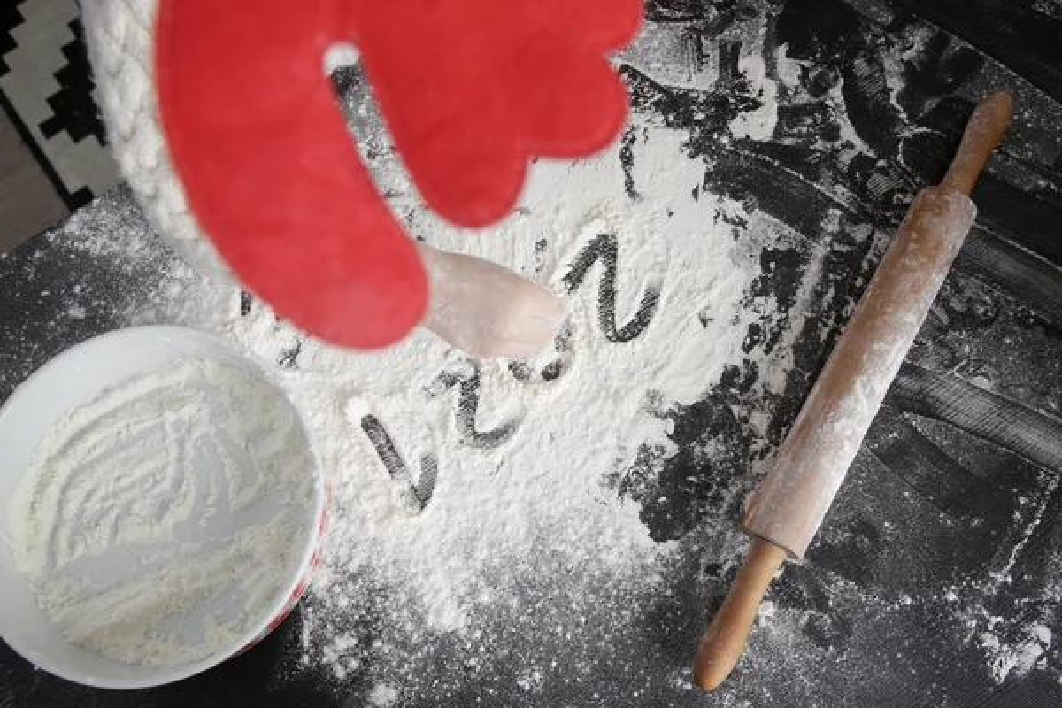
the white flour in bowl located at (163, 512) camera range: 36 inches
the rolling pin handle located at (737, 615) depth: 36 inches
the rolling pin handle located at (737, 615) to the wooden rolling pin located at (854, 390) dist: 6 inches
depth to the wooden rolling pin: 36 inches
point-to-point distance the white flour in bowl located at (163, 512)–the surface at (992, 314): 22 inches
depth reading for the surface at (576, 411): 38 inches
